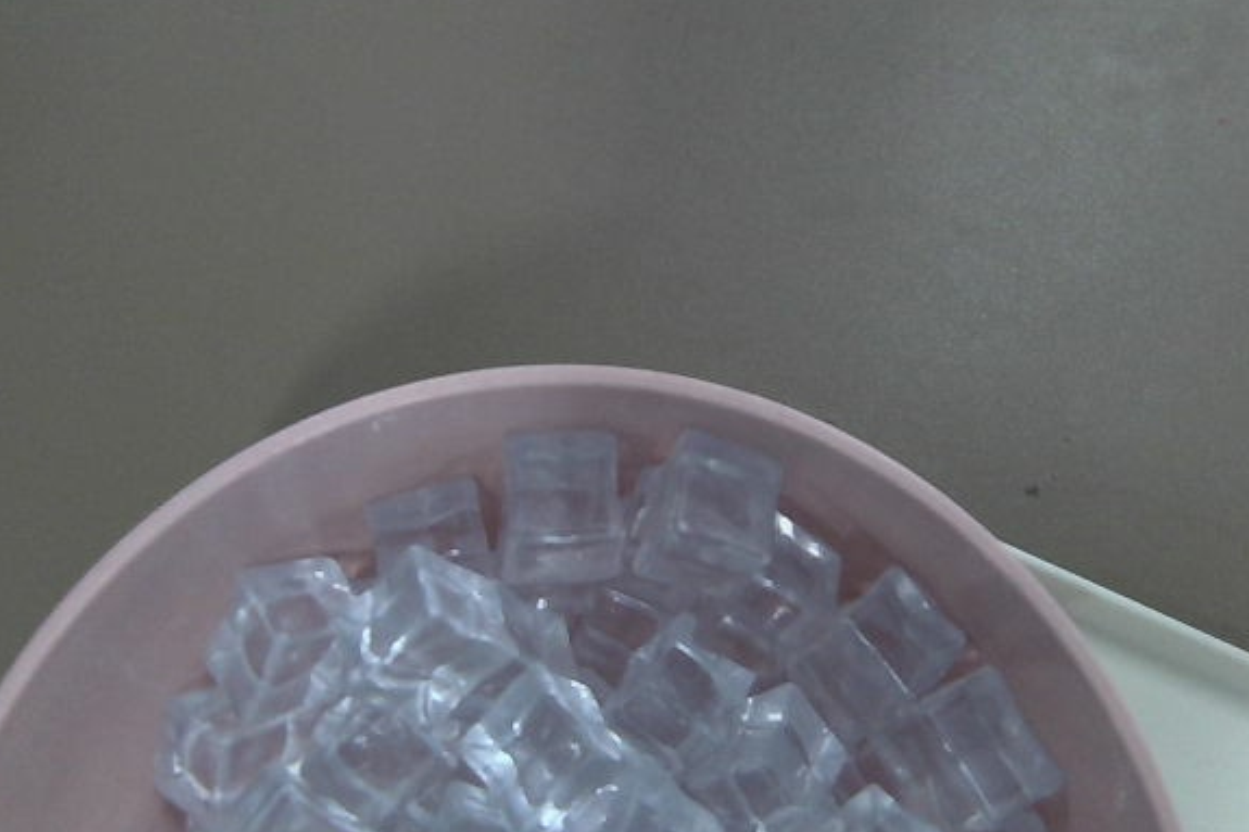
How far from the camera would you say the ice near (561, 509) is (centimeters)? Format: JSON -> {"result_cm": 19.2}
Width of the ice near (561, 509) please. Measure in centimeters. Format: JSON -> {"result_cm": 2.2}
